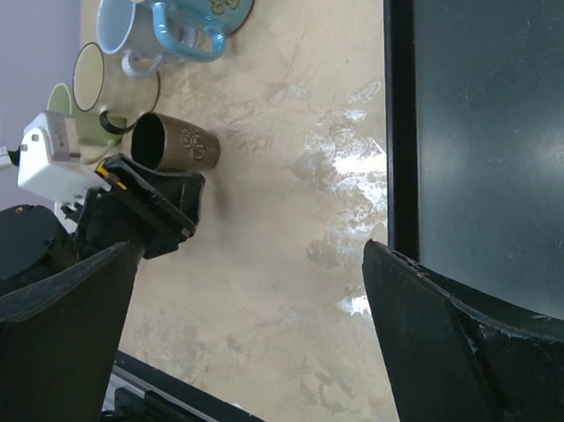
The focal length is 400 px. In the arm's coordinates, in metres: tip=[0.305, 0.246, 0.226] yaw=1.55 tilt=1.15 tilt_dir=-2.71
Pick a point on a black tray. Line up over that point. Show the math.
Black tray: pixel (476, 22)
Where the gripper would land: (439, 243)
Error right in the picture ≈ 0.034 m
Error up in the picture ≈ 0.161 m
Picture right, in the arm's axes = (cos(yaw), sin(yaw)) = (cos(1.55), sin(1.55)) = (0.021, 1.000)
Picture up, in the arm's axes = (-sin(yaw), cos(yaw)) = (-1.000, 0.021)
Move = error right × picture right + error up × picture up = 0.034 × (0.021, 1.000) + 0.161 × (-1.000, 0.021) = (-0.160, 0.037) m
Goal = tip + move = (0.305, 0.246) + (-0.160, 0.037) = (0.145, 0.283) m
Length of the move = √((-0.160)² + 0.037²) = 0.164 m
Already lined up (within 0.02 m)? 0.164 ≥ 0.02, so no
